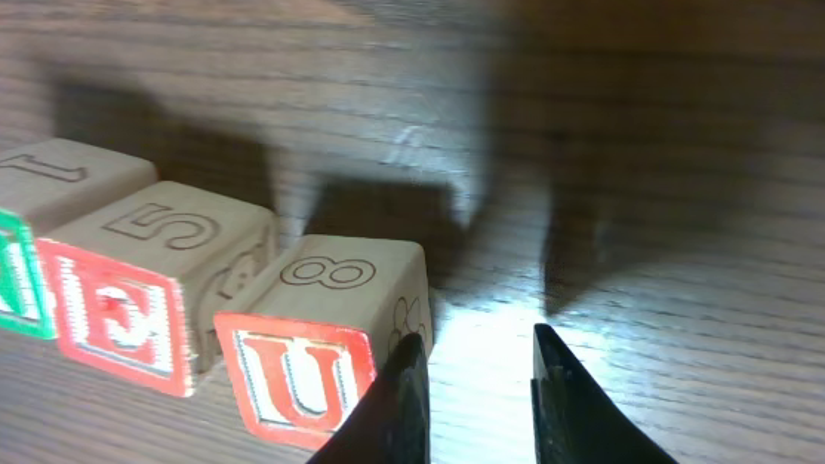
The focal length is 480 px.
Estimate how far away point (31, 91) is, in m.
0.11
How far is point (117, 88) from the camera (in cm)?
10.7
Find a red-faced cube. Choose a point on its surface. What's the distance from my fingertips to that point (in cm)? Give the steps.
Where the fingertips would meet: at (463, 371), depth: about 9.5 cm
Red-faced cube: at (313, 328), depth: about 8.0 cm
Forward = object depth - fingertip depth = 8.0 - 9.5 = -1.5 cm
Right of the fingertips: about -2.5 cm
Down from the fingertips: about -1.2 cm
Straight-line distance = sqrt(forward^2 + right^2 + down^2) = sqrt((-1.5)^2 + (-2.5)^2 + (-1.2)^2) = 3.2 cm
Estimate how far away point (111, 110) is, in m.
0.11
